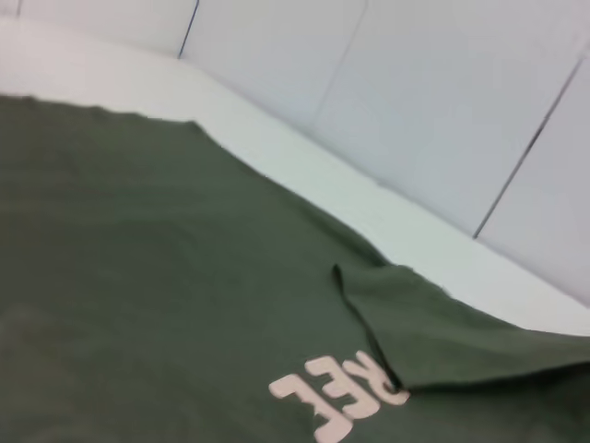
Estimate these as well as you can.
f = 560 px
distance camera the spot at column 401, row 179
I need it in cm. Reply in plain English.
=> Roughly 99.1 centimetres from the viewpoint.
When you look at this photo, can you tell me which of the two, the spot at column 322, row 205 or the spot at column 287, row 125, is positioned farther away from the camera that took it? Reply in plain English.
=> The spot at column 287, row 125 is further away.
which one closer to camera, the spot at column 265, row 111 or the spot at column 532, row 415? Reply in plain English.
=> Closer: the spot at column 532, row 415
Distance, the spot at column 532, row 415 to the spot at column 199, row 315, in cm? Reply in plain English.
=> My estimate is 27.1 centimetres.
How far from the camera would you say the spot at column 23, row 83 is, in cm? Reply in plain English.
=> 68.1 centimetres or so.
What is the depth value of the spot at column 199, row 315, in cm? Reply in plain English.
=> The spot at column 199, row 315 sits about 38.9 centimetres away.
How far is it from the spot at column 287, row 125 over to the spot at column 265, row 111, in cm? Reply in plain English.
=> My estimate is 7.0 centimetres.
